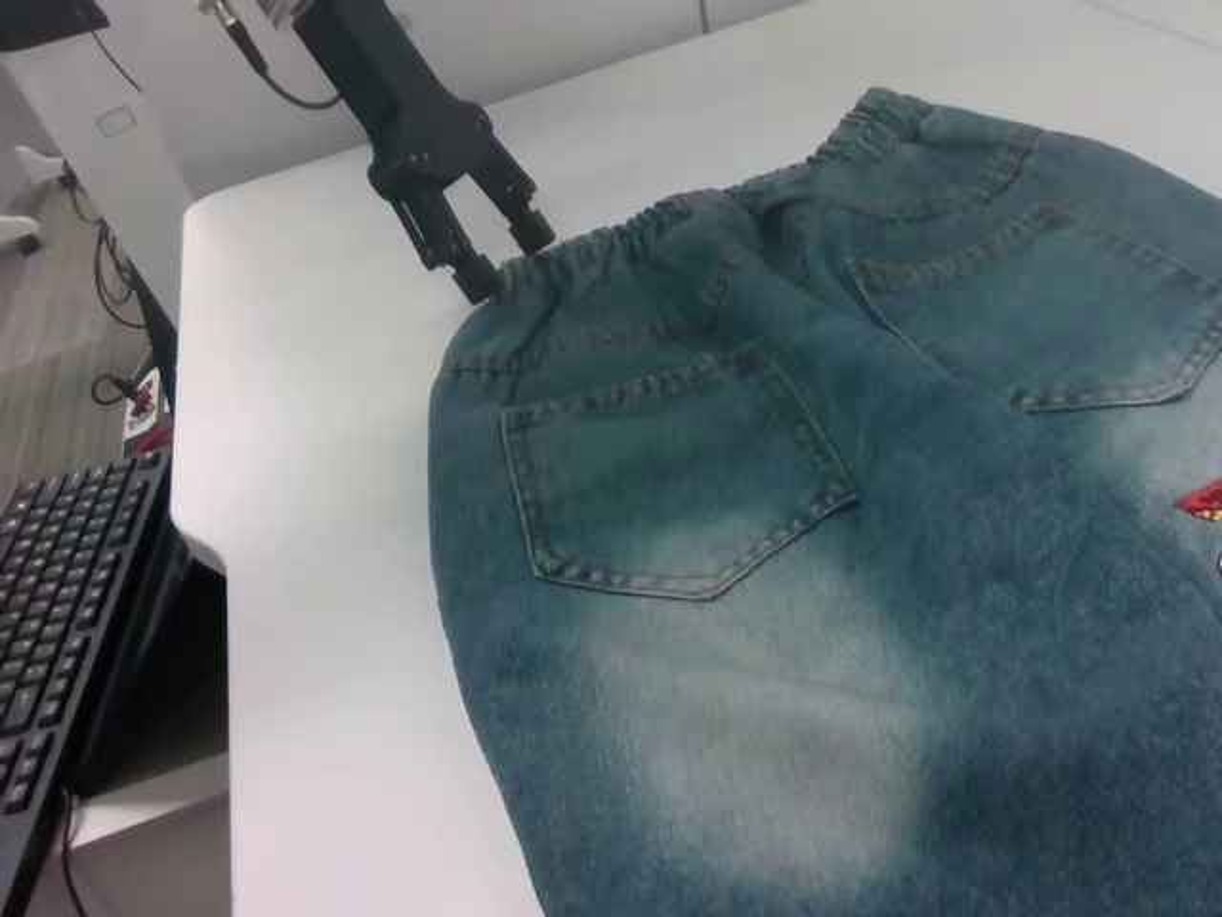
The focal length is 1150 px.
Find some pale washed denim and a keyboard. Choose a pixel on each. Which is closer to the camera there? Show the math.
Pale washed denim: pixel (829, 587), depth ≈ 37.7 cm
Keyboard: pixel (69, 526), depth ≈ 88.4 cm
Depths: 37.7 < 88.4
Closer to the camera: pale washed denim
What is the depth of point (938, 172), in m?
0.582
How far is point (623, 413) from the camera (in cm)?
48.1
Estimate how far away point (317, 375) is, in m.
0.575
